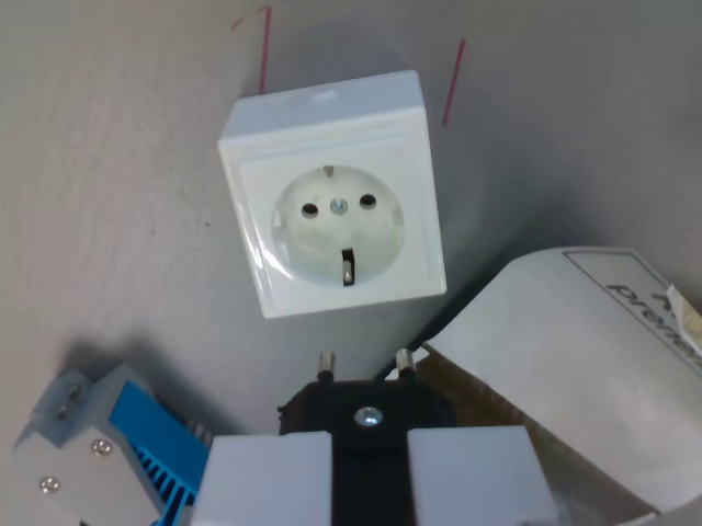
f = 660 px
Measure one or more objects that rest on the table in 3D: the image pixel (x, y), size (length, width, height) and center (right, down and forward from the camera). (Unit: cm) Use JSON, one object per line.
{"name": "white power socket", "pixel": [331, 187], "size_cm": [6.1, 5.8, 5.2], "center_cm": [-0.4, -2.5, 22.0]}

